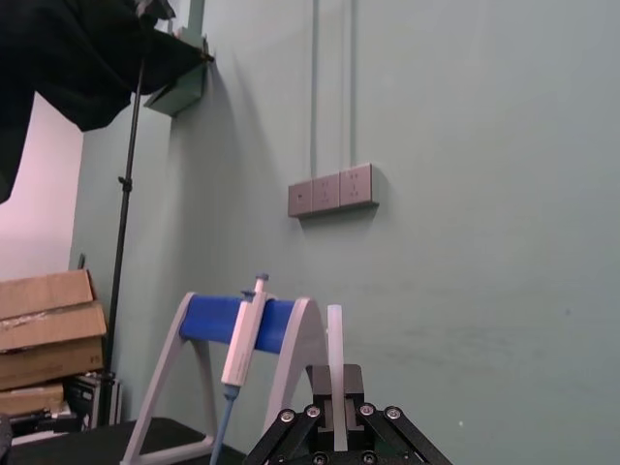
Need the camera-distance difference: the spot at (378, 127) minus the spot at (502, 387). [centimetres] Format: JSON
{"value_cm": 25.0}
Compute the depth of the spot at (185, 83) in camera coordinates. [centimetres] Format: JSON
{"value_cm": 146.0}
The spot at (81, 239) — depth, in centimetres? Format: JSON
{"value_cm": 235.5}
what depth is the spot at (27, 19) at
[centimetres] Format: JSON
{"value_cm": 103.4}
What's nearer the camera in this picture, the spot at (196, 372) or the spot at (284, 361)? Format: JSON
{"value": "spot at (284, 361)"}
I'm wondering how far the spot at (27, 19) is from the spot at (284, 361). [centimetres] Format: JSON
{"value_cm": 120.5}
